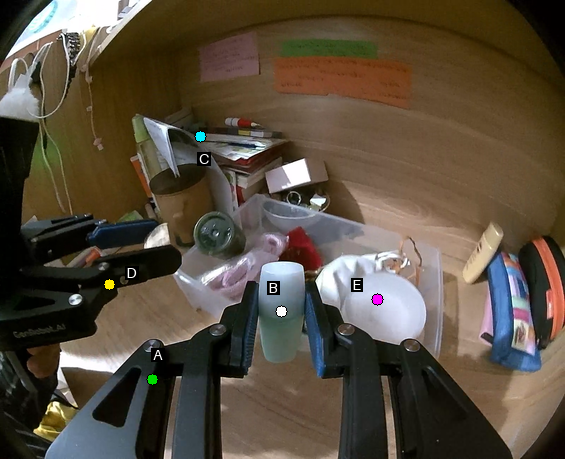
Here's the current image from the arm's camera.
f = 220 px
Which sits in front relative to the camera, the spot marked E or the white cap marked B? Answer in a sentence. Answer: Between the spot marked E and the white cap marked B, the one that comes first in depth is the white cap marked B.
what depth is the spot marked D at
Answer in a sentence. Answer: The spot marked D has a depth from the camera of 0.083 meters.
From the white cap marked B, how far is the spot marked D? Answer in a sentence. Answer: A string stretched from the white cap marked B to the spot marked D would measure 0.089 meters.
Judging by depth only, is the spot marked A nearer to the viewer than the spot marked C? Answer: yes
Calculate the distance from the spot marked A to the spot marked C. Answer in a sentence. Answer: The straight-line distance between the spot marked A and the spot marked C is 0.362 meters.
